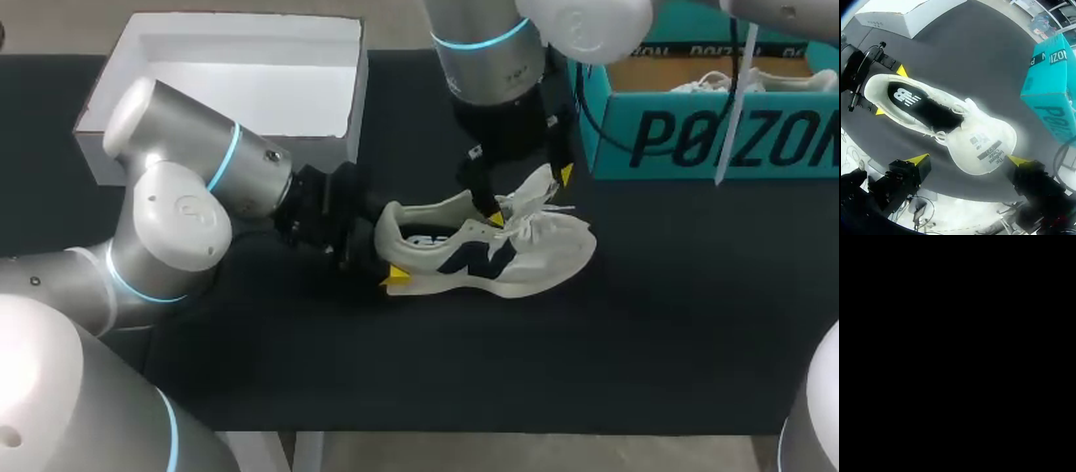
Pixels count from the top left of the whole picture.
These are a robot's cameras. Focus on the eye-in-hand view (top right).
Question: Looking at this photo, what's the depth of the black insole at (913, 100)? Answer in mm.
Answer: Roughly 193 mm

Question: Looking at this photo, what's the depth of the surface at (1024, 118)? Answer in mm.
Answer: Roughly 283 mm

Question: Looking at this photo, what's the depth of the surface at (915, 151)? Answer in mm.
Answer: Roughly 240 mm

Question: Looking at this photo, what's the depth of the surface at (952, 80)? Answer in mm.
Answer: Roughly 237 mm

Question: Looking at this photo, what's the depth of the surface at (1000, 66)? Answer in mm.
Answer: Roughly 253 mm

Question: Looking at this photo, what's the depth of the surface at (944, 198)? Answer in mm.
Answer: Roughly 1107 mm

